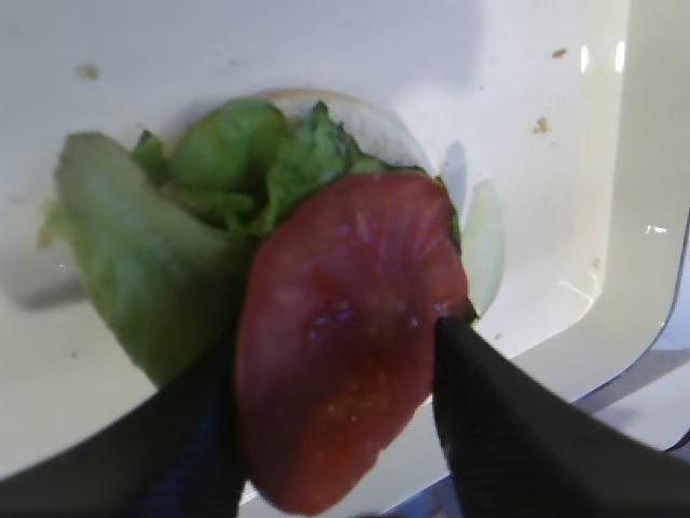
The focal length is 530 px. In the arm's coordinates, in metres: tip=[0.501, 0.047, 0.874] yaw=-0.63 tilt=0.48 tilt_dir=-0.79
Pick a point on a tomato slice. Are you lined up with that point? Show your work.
Tomato slice: at (345, 324)
Where the gripper would land: (350, 356)
Gap right in the picture ~ -0.007 m
Gap up in the picture ~ 0.017 m
Picture right, in the arm's axes = (cos(yaw), sin(yaw)) = (cos(-0.63), sin(-0.63)) = (0.808, -0.589)
Picture up, in the arm's axes = (-sin(yaw), cos(yaw)) = (0.589, 0.808)
Move = gap right * picture right + gap up * picture up = -0.007 * (0.808, -0.589) + 0.017 * (0.589, 0.808) = (0.004, 0.018) m
New position = tip + move = (0.501, 0.047) + (0.004, 0.018) = (0.505, 0.065) m
Length of the move = sqrt(0.004**2 + 0.018**2) = 0.018 m
Lined up (within 0.02 m)? 0.018 < 0.02, so yes
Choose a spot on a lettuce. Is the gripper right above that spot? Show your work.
Lettuce: at (129, 271)
Where the gripper would land: (350, 356)
Gap right in the picture ~ -0.041 m
Gap up in the picture ~ 0.028 m
Picture right, in the arm's axes = (cos(yaw), sin(yaw)) = (cos(-0.63), sin(-0.63)) = (0.808, -0.589)
Picture up, in the arm's axes = (-sin(yaw), cos(yaw)) = (0.589, 0.808)
Move = gap right * picture right + gap up * picture up = -0.041 * (0.808, -0.589) + 0.028 * (0.589, 0.808) = (-0.017, 0.047) m
New position = tip + move = (0.501, 0.047) + (-0.017, 0.047) = (0.484, 0.094) m
Length of the move = sqrt((-0.017)**2 + 0.047**2) = 0.050 m
Lined up (within 0.02 m)? 0.050 >= 0.02, so no
